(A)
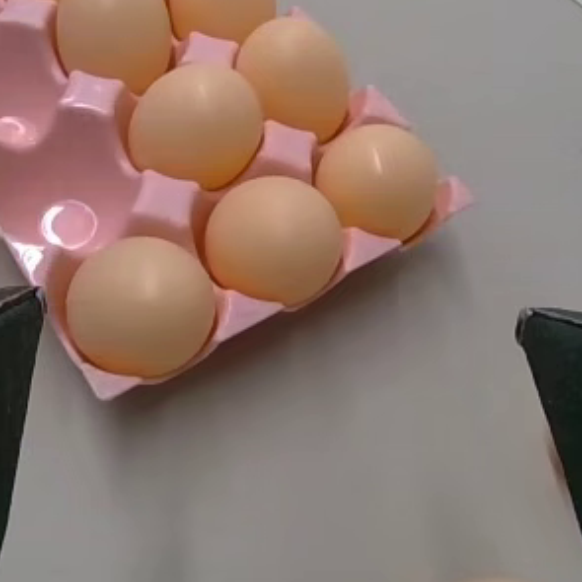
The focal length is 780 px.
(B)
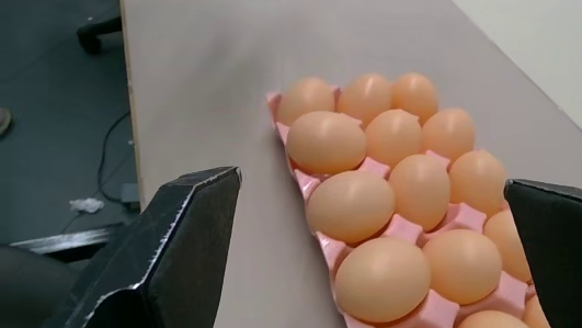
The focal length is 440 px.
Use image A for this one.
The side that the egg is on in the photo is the left.
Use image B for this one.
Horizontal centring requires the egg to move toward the left.
